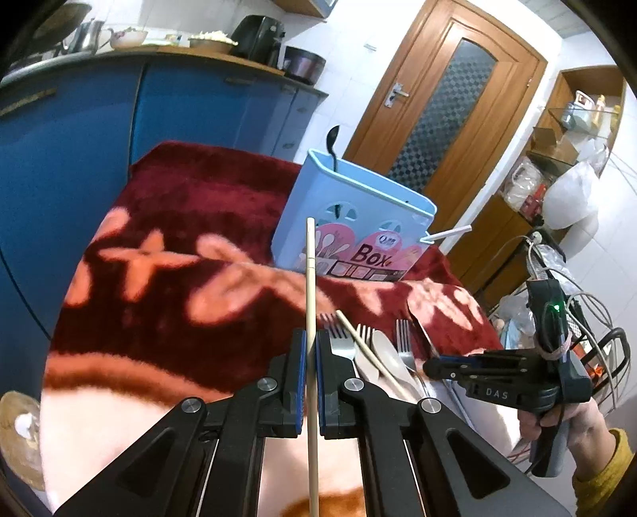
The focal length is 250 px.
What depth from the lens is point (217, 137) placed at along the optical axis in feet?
2.27

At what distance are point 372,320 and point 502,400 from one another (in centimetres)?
15.3

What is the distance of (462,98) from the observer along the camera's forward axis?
982 mm

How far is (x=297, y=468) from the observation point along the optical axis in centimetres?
12.2

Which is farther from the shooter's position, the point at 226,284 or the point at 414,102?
the point at 414,102

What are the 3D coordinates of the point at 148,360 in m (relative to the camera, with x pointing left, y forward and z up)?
(0.113, 0.133, -0.060)

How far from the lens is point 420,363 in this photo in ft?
0.75

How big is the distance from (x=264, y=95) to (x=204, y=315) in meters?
0.94

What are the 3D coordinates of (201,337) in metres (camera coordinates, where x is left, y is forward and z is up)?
(0.082, 0.164, -0.048)

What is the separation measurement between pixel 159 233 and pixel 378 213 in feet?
0.75

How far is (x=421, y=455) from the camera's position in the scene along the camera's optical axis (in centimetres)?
5.2

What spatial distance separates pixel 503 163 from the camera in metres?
1.08

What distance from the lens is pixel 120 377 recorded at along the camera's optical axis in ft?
0.37

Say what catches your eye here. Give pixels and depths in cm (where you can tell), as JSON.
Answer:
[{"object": "black ladle", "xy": [329, 145]}, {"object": "wooden door", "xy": [448, 110], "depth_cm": 106.1}, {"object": "pale wooden chopstick", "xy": [311, 278], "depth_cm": 13.4}, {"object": "light blue utensil box", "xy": [351, 223], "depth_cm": 23.0}]

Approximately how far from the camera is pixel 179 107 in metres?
0.46

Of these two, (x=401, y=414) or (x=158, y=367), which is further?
(x=158, y=367)

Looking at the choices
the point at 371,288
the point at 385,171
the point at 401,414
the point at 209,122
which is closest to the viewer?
the point at 401,414

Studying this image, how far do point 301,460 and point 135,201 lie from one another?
1.018 feet
